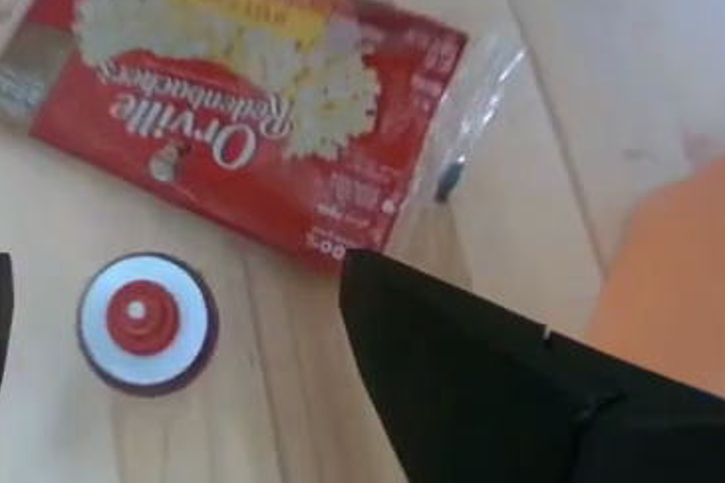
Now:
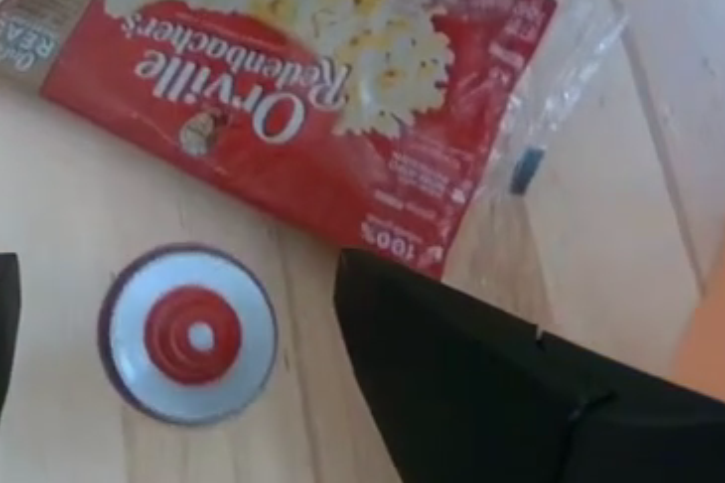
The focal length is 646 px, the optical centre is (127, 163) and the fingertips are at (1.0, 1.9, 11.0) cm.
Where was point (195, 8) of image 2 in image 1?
[160, 56]
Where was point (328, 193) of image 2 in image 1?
[279, 209]
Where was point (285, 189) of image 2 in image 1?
[242, 208]
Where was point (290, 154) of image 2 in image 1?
[245, 177]
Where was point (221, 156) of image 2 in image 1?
[186, 181]
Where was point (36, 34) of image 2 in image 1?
[26, 84]
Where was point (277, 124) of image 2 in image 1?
[233, 152]
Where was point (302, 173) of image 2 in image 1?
[256, 193]
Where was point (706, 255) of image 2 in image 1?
[608, 247]
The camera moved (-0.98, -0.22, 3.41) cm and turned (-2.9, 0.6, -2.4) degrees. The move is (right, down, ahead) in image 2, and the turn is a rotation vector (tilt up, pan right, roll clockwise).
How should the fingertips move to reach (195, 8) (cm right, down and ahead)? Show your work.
In image 1: (160, 56)
Lens distortion: small
Without the rotation = (160, 56) rotated by (2.9, -0.6, 2.4) degrees = (159, 24)
Disparity in x = 159 - 195 = -36 px
Pixels from centre = 159 - 127 = 32 px
Depth = (focal length * move right - pixels from centre * move ahead) / disparity = (646 * (-0.98) - 32 * 3.41) / (-36) = (-633.08 - 109.12) / (-36) = -742.2 / (-36) = 20.6 cm
Right of the camera = (x - centre x) * depth / focal length = (195 - 127) * 20.6 / 646 = 2.2 cm
Down from the camera = (y - centre y) * depth / focal length = (8 - 163) * 20.6 / 646 = -4.9 cm
Offset = (right, down, depth) - fingertips = (2.2, -4.9, 20.6) - (1.0, 1.9, 11.0) = (1.2, -6.8, 9.6) cm
Would the fingertips close on that exact spot? no
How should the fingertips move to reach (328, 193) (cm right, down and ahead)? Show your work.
In image 1: (279, 209)
Lens distortion: small
Without the rotation = (279, 209) rotated by (2.9, -0.6, 2.4) degrees = (270, 182)
Disparity in x = 270 - 328 = -58 px
Pixels from centre = 270 - 127 = 143 px
Depth = (focal length * move right - pixels from centre * move ahead) / disparity = (646 * (-0.98) - 143 * 3.41) / (-58) = (-633.08 - 487.63) / (-58) = -1120.71 / (-58) = 19.3 cm
Right of the camera = (x - centre x) * depth / focal length = (328 - 127) * 19.3 / 646 = 6.0 cm
Down from the camera = (y - centre y) * depth / focal length = (193 - 163) * 19.3 / 646 = 0.9 cm
Offset = (right, down, depth) - fingertips = (6.0, 0.9, 19.3) - (1.0, 1.9, 11.0) = (5.0, -1.0, 8.3) cm
Would the fingertips close on that exact spot? no
